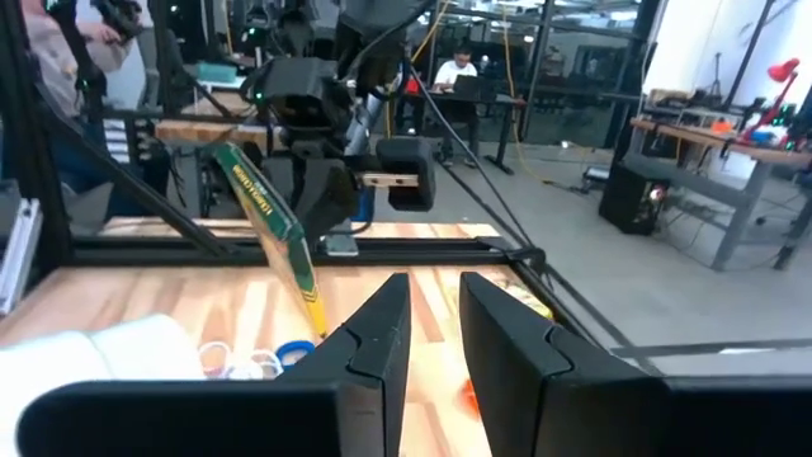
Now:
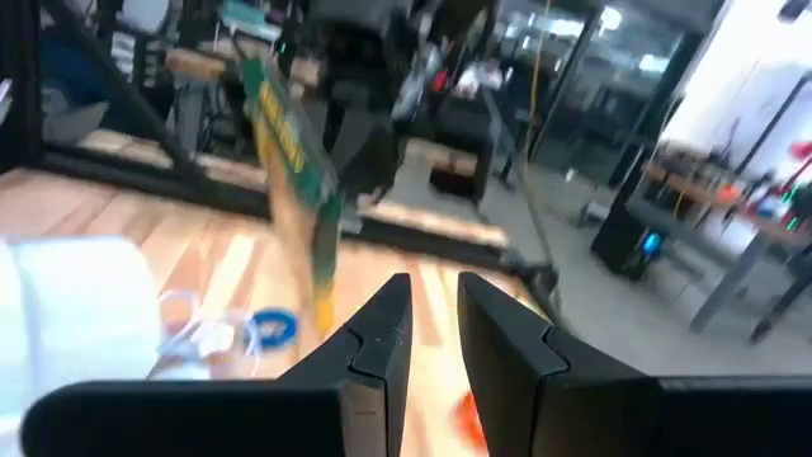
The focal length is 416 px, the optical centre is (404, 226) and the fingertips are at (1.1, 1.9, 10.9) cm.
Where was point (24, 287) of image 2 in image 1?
[108, 365]
